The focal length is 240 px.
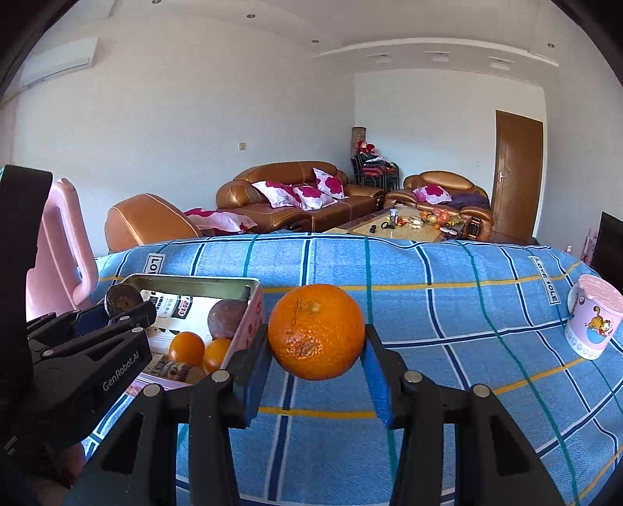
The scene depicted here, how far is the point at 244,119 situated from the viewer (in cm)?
225.8

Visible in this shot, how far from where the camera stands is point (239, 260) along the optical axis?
0.309 m

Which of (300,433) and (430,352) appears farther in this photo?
(430,352)

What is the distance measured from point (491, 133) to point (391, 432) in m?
4.376

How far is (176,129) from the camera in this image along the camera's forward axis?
171.5cm

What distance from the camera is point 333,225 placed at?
2400 millimetres

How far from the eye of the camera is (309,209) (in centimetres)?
230.2

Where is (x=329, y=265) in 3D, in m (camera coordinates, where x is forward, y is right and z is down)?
(0.299, 0.020, -0.003)

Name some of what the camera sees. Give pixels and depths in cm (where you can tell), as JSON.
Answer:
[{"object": "tin", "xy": [253, 308], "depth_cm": 22.0}, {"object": "pink lidded cup", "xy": [592, 321]}, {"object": "blue checked cloth", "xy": [448, 304], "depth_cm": 26.3}]

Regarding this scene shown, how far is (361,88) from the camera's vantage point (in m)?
3.521

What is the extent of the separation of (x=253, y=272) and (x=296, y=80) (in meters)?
3.501

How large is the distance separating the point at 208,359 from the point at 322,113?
390.9 centimetres

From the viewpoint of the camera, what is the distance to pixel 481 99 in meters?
2.432

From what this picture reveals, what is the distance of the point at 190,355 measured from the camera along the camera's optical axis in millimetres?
182

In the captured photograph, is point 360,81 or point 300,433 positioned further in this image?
point 360,81

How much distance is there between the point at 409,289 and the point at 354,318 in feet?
0.653

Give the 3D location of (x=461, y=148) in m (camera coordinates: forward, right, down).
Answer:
(3.008, 2.405, -1.953)
